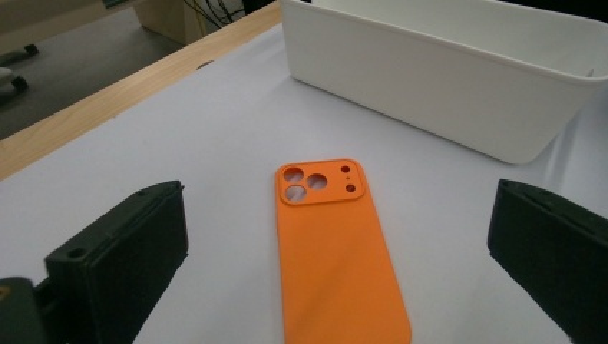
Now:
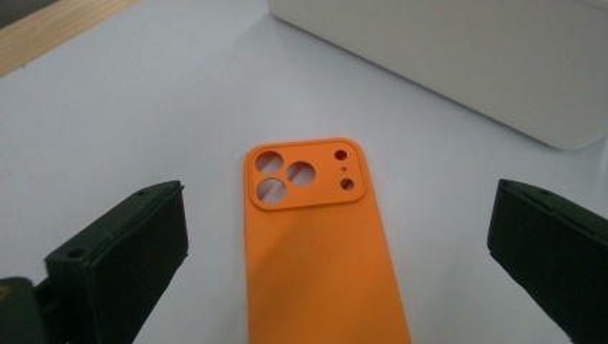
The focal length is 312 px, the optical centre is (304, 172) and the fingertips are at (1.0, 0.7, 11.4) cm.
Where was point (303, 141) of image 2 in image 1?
[317, 160]
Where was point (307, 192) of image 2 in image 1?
[321, 193]
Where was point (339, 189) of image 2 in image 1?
[344, 191]
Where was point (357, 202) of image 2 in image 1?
[358, 200]
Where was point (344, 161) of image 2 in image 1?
[348, 173]
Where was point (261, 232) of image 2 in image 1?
[289, 221]
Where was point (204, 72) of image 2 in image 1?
[242, 118]
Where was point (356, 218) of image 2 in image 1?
[358, 210]
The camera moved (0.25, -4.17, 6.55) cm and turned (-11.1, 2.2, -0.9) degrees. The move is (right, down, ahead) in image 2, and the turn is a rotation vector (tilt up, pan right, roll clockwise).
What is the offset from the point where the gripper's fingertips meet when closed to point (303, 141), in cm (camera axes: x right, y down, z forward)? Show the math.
Match in image 1: (317, 160)
Lens distortion: small
Corrected for the turn = (317, 160) rotated by (11.1, -2.2, 0.9) degrees = (306, 98)
Shift in y = 98 − 141 = -43 px
Pixels from centre = 98 − 172 = -74 px
Depth = (focal length × move down − pixels from centre × move ahead) ÷ shift = (312 × (-4.17) − (-74) × 6.55) ÷ (-43) = (-1301.04 − (-484.7)) ÷ (-43) = -816.34 ÷ (-43) = 19.0 cm
Right of the camera = (x − centre x) × depth ÷ focal length = (303 − 304) × 19.0 ÷ 312 = -0.1 cm
Down from the camera = (y − centre y) × depth ÷ focal length = (141 − 172) × 19.0 ÷ 312 = -1.9 cm
Offset = (right, down, depth) − fingertips = (-0.1, -1.9, 19.0) − (1.0, 0.7, 11.4) = (-1.1, -2.6, 7.6) cm
Between the fingers? no
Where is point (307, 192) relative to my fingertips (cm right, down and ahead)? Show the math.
Match in image 1: (321, 193)
Lens distortion: small
Corrected for the turn = (321, 193) rotated by (11.1, -2.2, 0.9) degrees = (309, 132)
Shift in y = 132 − 192 = -60 px
Pixels from centre = 132 − 172 = -40 px
Depth = (focal length × move down − pixels from centre × move ahead) ÷ shift = (312 × (-4.17) − (-40) × 6.55) ÷ (-60) = (-1301.04 − (-262)) ÷ (-60) = -1039.04 ÷ (-60) = 17.3 cm
Right of the camera = (x − centre x) × depth ÷ focal length = (307 − 304) × 17.3 ÷ 312 = 0.2 cm
Down from the camera = (y − centre y) × depth ÷ focal length = (192 − 172) × 17.3 ÷ 312 = 1.1 cm
Offset = (right, down, depth) − fingertips = (0.2, 1.1, 17.3) − (1.0, 0.7, 11.4) = (-0.8, 0.4, 5.9) cm
Between the fingers? no
